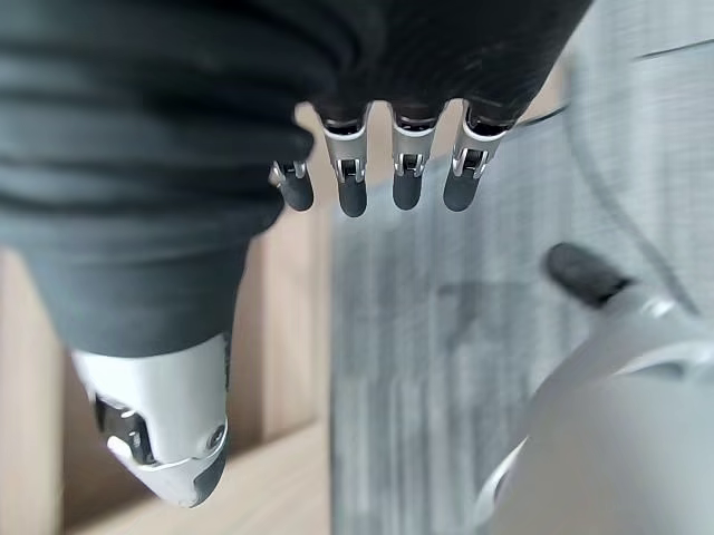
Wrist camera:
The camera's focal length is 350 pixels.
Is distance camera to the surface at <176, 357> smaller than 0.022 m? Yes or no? No.
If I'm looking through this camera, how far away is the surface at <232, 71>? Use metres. 0.045 m.
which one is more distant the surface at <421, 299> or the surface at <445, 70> The surface at <421, 299>.
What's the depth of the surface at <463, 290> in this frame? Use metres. 0.589 m.
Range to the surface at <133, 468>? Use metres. 0.061 m.
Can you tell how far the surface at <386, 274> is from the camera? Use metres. 0.663 m.
